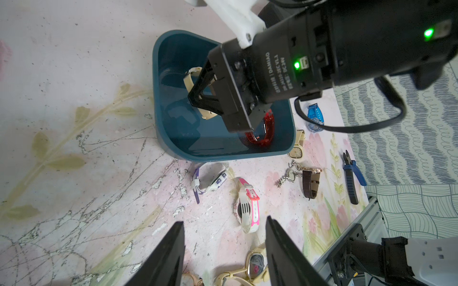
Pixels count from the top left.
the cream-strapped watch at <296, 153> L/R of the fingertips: Right.
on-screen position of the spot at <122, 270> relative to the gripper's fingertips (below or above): Below.
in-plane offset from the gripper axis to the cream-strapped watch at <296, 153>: 160 mm to the right, 102 mm down.
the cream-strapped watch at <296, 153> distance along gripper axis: 247 mm.
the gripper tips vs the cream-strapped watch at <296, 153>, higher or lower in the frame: Lower.
